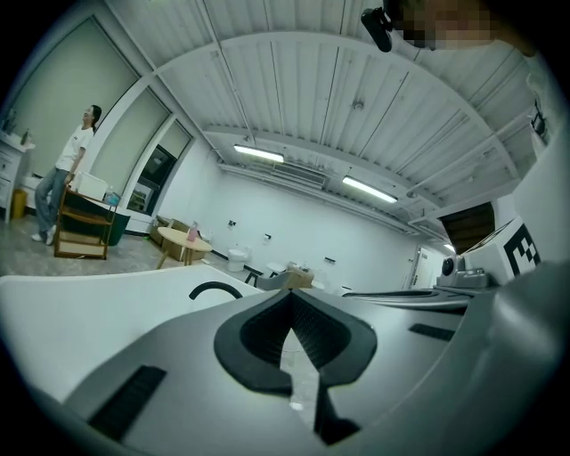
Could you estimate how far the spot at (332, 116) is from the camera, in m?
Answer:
The depth is 1.50 m.
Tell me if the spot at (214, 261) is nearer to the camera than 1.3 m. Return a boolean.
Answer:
false
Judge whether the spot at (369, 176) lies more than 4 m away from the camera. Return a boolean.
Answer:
false
